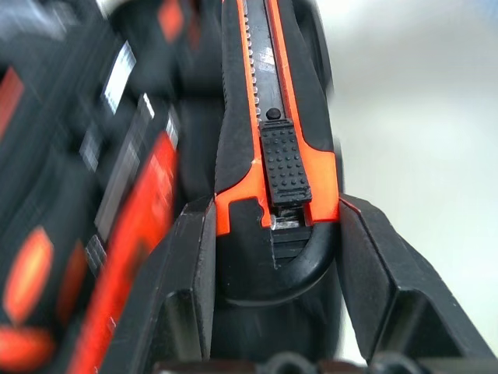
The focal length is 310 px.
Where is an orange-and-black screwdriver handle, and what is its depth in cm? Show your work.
Location: (277, 190)
Endpoints: (218, 152), (333, 152)
Size in the image = 333 - 218 = 115 px
Actual size ≈ 3.5 cm
Distance from the camera = focal length · actual size / size in the image = 310 · 3.5 / 115 = 9.4 cm
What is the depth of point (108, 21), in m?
0.193
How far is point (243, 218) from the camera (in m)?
0.085
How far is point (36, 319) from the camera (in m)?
0.108
